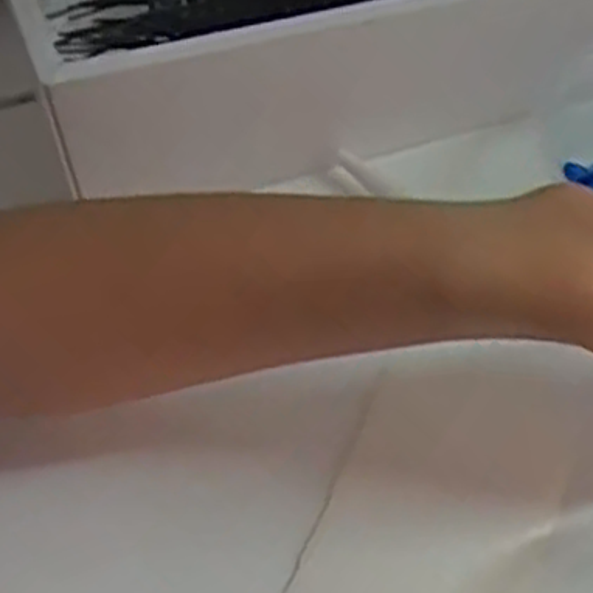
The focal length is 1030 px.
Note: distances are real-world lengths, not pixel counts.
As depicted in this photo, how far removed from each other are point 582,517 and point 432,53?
18.3 centimetres

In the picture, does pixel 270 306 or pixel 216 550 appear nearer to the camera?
pixel 270 306

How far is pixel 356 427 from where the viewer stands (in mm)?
375

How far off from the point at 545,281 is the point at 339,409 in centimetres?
13.9

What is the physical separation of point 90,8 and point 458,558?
0.871 feet

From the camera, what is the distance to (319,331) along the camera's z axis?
292 mm

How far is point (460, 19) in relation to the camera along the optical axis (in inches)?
15.14

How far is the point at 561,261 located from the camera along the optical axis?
10.09 inches

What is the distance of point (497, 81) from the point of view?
414 millimetres

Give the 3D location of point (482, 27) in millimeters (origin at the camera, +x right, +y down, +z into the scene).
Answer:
(71, -103, 390)

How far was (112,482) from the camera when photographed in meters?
0.372

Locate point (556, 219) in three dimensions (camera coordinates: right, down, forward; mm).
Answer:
(68, -20, 265)

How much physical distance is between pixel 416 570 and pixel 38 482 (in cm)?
13.5

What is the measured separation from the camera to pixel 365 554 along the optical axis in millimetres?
351

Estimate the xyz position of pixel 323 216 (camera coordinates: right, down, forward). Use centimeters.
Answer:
(0.8, -2.1, 27.6)

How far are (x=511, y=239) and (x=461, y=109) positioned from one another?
17.6 centimetres

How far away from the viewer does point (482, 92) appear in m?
0.418

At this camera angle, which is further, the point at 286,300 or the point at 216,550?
the point at 216,550

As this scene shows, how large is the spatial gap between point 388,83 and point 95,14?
4.94 inches

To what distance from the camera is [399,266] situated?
0.250 meters
